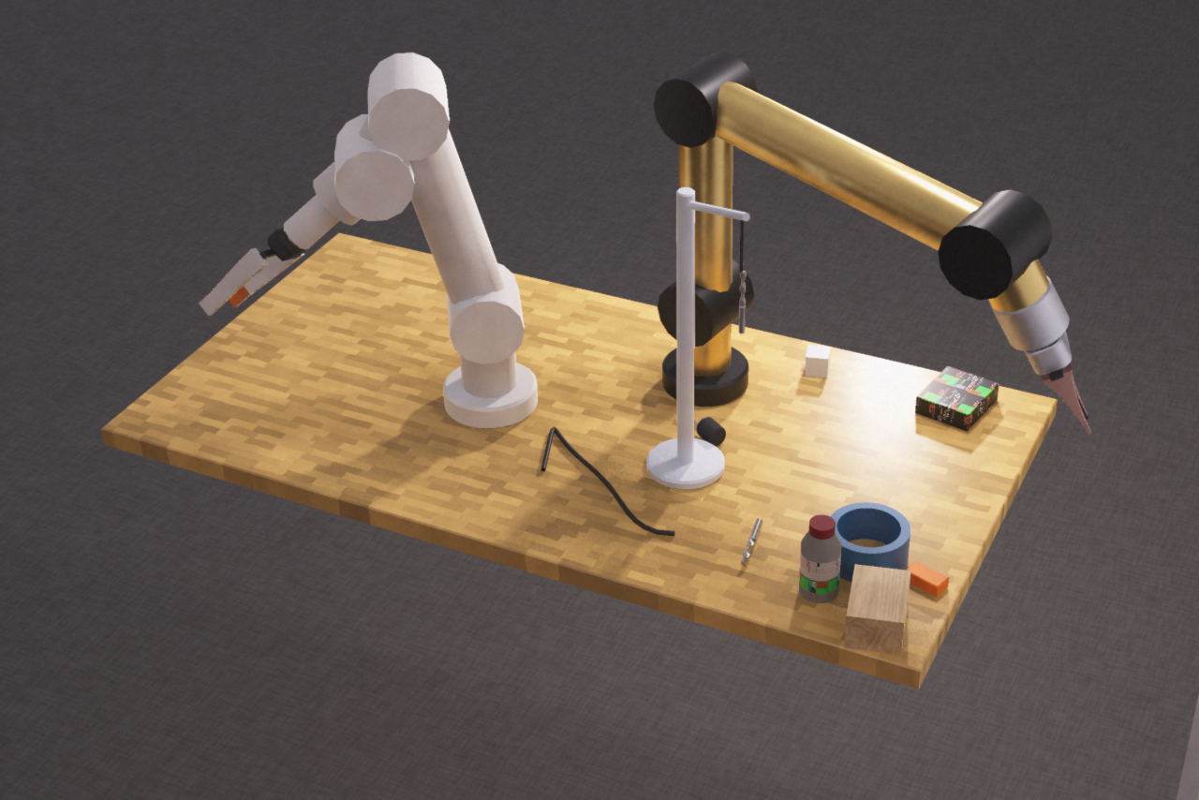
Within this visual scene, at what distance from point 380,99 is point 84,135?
329.1 centimetres

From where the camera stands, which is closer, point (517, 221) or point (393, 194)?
point (393, 194)

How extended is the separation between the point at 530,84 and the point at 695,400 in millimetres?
3107

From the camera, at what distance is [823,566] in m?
2.137

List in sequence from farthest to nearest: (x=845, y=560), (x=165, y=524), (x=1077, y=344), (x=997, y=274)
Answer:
1. (x=1077, y=344)
2. (x=165, y=524)
3. (x=845, y=560)
4. (x=997, y=274)

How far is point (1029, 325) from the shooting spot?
6.811 ft

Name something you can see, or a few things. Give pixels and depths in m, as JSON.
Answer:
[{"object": "block", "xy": [927, 579], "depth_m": 2.175}]

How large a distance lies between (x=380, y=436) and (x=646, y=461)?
364 millimetres

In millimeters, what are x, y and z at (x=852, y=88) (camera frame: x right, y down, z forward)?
(735, -903, 5370)

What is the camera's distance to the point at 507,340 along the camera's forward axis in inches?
95.00

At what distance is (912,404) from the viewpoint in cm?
250.3

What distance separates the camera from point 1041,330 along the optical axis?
6.822 ft

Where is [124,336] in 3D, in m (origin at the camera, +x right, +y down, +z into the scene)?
(-1.116, -0.148, 4.348)

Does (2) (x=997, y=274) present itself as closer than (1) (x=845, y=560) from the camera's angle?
Yes

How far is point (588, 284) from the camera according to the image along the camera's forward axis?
4492 mm

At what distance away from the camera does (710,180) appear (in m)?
2.342

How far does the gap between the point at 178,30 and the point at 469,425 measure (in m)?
3.764

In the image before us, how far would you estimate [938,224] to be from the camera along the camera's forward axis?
2.067 meters
